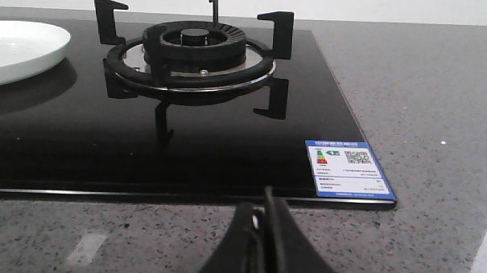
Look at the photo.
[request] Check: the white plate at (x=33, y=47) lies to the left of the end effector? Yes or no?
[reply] yes
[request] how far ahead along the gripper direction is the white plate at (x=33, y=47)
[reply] Approximately 13.5 in.
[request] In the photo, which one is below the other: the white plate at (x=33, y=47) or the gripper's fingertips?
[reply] The gripper's fingertips.
